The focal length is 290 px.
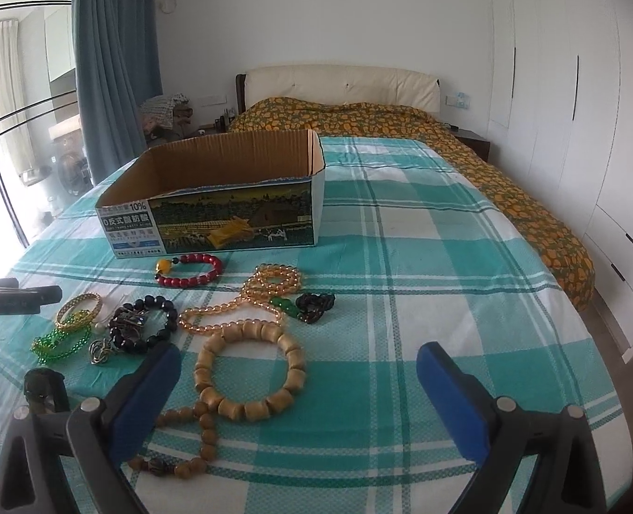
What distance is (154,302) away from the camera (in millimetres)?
253

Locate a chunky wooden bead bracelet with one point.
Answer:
(251,370)

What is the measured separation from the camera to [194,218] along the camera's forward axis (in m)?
0.298

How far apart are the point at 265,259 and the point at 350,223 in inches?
5.03

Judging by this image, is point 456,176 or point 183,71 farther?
point 183,71

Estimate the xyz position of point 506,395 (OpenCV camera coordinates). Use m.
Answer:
(0.154, 0.109, 0.173)

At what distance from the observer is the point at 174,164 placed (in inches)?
17.46

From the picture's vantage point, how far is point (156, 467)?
12.8 cm

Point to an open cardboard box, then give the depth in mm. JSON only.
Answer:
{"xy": [214, 216], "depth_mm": 300}

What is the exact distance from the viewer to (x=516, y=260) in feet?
1.001

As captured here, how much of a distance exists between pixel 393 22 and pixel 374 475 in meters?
2.801

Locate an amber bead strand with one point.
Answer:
[256,290]

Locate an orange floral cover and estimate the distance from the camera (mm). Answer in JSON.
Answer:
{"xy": [396, 122], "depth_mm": 1985}

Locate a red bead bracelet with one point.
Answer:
(191, 269)

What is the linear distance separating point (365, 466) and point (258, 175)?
17.25 inches

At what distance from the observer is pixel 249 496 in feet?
0.418

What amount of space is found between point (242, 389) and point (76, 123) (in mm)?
2822

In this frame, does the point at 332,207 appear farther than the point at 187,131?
No

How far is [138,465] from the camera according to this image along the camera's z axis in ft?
0.418

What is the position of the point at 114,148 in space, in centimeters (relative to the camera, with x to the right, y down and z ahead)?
(-132.4, -72.8, 145.2)

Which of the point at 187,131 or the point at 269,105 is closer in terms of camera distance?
the point at 269,105

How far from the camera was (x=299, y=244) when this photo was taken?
0.334 m

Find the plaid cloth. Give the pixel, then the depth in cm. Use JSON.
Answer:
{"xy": [443, 286], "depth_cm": 27.9}
